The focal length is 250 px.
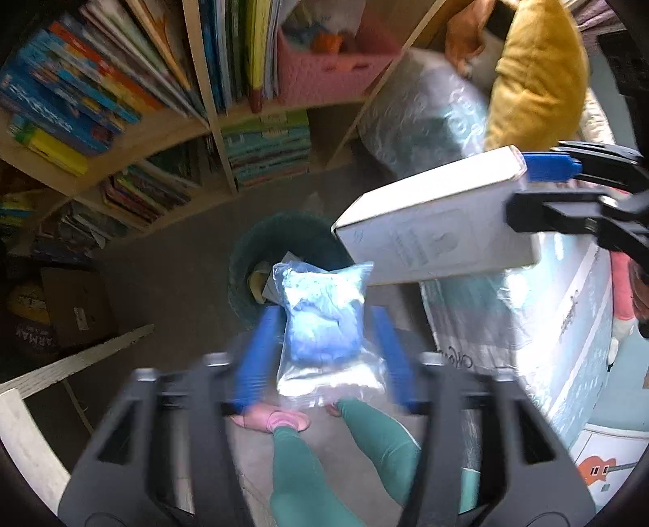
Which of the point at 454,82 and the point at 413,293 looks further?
the point at 413,293

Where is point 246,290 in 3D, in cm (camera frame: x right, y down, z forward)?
(-17.8, 7.8, 54.2)

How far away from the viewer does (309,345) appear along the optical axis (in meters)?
0.111

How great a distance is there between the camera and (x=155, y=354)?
0.593m

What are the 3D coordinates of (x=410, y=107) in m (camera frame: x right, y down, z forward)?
(0.177, -0.312, 0.438)

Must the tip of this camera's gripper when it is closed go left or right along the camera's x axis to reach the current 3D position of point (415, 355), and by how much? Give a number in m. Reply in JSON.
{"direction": "right", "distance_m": 0.033}

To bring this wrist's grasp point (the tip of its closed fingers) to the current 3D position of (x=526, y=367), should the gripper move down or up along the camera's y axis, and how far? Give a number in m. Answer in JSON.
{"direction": "down", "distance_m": 0.214}

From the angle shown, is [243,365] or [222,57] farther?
[222,57]

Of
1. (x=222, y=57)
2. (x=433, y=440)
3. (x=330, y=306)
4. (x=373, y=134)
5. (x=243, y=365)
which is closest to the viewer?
(x=433, y=440)

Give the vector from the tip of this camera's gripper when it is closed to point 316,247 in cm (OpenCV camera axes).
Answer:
(-1.9, -5.2, 38.5)

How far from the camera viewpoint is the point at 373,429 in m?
0.383

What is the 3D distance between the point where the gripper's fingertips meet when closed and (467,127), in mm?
460

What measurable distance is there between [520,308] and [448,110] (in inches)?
16.20

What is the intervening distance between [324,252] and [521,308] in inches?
16.80

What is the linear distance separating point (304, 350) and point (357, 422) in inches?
18.21

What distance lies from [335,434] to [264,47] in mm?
979

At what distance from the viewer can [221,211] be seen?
697mm

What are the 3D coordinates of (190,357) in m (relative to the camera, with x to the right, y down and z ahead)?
(-0.403, 0.304, 0.624)

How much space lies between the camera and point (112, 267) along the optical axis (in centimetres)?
57.9

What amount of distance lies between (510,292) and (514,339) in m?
0.104

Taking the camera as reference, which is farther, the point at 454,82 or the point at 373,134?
the point at 373,134

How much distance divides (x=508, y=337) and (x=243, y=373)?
20.40 inches

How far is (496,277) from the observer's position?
1.278 ft

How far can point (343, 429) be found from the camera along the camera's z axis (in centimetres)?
70.9

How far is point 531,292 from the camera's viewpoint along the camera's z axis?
384mm

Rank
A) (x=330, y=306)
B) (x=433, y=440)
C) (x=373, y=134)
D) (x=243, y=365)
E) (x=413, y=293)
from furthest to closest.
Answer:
1. (x=413, y=293)
2. (x=373, y=134)
3. (x=330, y=306)
4. (x=243, y=365)
5. (x=433, y=440)

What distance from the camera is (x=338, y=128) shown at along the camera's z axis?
1.848 feet
